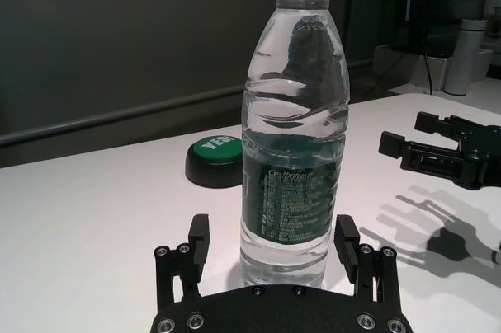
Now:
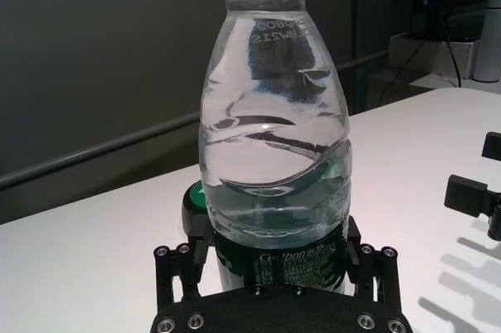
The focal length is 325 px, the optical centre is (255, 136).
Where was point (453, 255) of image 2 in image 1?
[390, 205]
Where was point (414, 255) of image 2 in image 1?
[362, 203]
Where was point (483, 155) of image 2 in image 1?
[415, 128]
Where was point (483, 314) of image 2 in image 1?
[402, 238]
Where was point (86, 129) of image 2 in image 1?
[92, 100]
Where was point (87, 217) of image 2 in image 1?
[104, 161]
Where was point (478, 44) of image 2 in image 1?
[450, 61]
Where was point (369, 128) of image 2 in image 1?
hidden
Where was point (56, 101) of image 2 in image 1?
[69, 71]
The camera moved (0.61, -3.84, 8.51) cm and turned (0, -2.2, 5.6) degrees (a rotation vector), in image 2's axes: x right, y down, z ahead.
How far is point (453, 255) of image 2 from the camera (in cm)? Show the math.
Match in image 1: (390, 205)
Lens distortion: small
With the camera's turn undone = (390, 205) rotated by (0, 2.2, -5.6) degrees = (411, 192)
Shift in y = 192 - 255 = -63 px
Pixels from centre = 192 - 136 = 56 px
Depth = (focal length * move down - pixels from centre * move ahead) / shift = (325 * (-3.84) - 56 * 8.51) / (-63) = (-1248 - 476.56) / (-63) = -1724.56 / (-63) = 27.4 cm
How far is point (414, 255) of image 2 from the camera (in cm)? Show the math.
Match in image 1: (362, 203)
Lens distortion: small
With the camera's turn undone = (362, 203) rotated by (0, 2.2, -5.6) degrees = (382, 192)
Shift in y = 192 - 255 = -63 px
Pixels from centre = 192 - 136 = 56 px
Depth = (focal length * move down - pixels from centre * move ahead) / shift = (325 * (-3.84) - 56 * 8.51) / (-63) = (-1248 - 476.56) / (-63) = -1724.56 / (-63) = 27.4 cm
